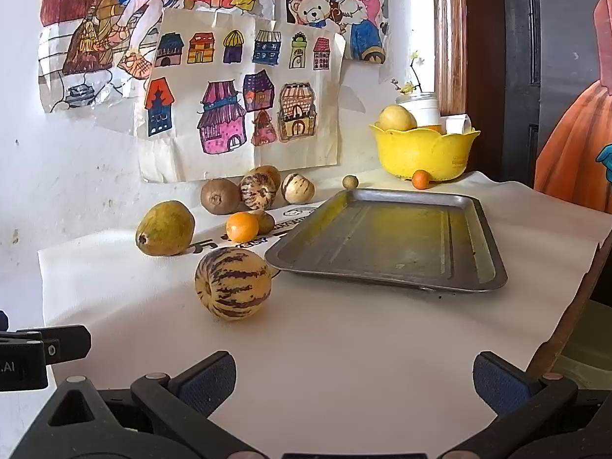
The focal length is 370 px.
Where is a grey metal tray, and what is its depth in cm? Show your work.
Location: (414, 239)
Endpoints: (296, 228), (496, 247)
Apparent size = sqrt((496 - 296)^2 + (247 - 228)^2) = 201 px
Actual size: about 20.4 cm
Depth = focal length * actual size / apparent size = 370 * 20.4 / 201 = 37.6 cm
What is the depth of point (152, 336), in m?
0.223
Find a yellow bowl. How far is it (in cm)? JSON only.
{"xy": [403, 152], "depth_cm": 61.6}
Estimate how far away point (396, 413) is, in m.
0.174
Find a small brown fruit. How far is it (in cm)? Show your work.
Location: (220, 197)
Endpoints: (220, 178), (220, 215)
Apparent size = 215 - 178 = 37 px
Actual size: about 4.9 cm
Depth = focal length * actual size / apparent size = 370 * 4.9 / 37 = 49.0 cm
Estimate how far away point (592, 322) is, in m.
0.665
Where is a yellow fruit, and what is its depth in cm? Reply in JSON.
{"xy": [165, 232], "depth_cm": 32.1}
